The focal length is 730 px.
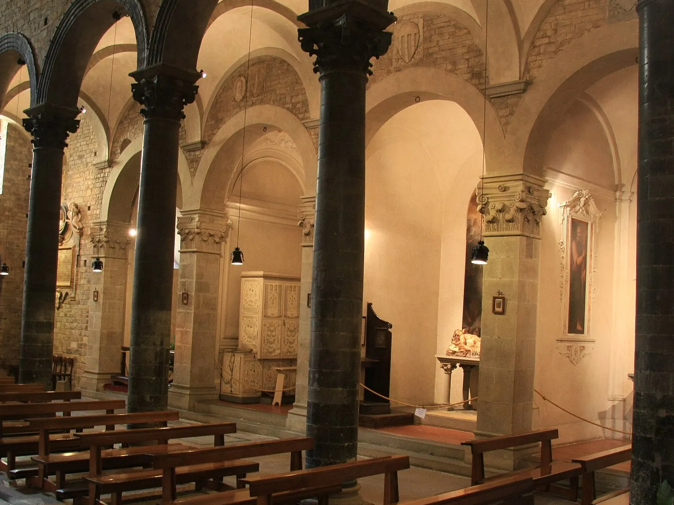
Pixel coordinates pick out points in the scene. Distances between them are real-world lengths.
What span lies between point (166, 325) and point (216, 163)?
5895 mm

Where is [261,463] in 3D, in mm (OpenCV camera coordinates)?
(-977, 2740, 9367)

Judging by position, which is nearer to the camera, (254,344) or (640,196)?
(640,196)

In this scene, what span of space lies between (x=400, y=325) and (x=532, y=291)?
14.6ft

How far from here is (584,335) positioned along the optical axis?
1202 centimetres

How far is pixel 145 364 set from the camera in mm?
9590

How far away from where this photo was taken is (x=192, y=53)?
1006cm

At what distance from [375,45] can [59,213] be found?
763 centimetres

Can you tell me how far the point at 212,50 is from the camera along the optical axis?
47.8 ft

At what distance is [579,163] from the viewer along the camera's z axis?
11855 millimetres

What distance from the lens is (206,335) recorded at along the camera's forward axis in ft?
47.6

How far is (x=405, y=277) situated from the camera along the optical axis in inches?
575

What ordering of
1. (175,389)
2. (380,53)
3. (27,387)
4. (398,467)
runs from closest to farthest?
(398,467) < (380,53) < (27,387) < (175,389)

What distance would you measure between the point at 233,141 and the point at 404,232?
389 cm

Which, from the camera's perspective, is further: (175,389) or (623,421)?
(175,389)

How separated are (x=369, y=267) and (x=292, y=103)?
3.42m

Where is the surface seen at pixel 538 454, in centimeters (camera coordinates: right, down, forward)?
(276, 278, 1008)

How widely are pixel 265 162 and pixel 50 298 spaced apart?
614cm

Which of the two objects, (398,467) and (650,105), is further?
(398,467)

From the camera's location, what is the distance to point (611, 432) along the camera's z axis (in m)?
12.2

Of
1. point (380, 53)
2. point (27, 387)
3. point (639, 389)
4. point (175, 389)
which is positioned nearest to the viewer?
point (639, 389)

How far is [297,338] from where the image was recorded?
53.2 ft

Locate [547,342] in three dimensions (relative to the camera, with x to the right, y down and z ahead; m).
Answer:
(3.22, 1.39, 11.31)
